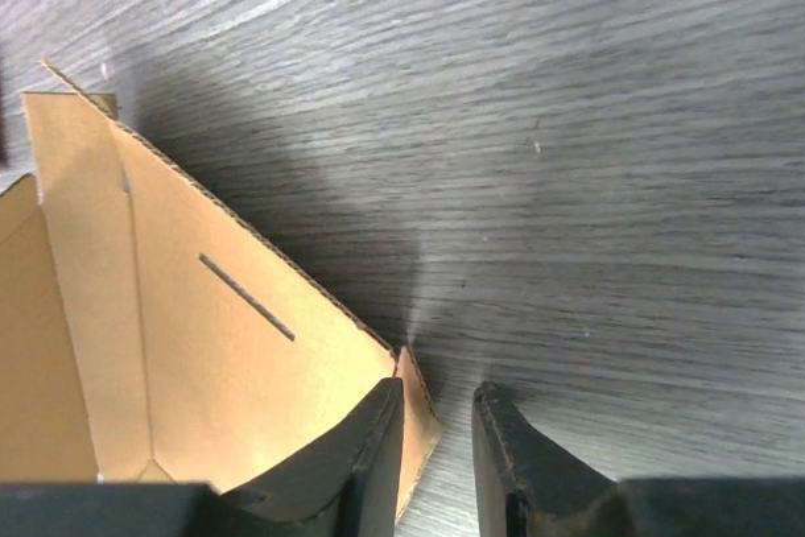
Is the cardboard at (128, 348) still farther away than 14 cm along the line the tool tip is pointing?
No.
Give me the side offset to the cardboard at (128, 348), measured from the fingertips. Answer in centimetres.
It's 13.7 cm left.
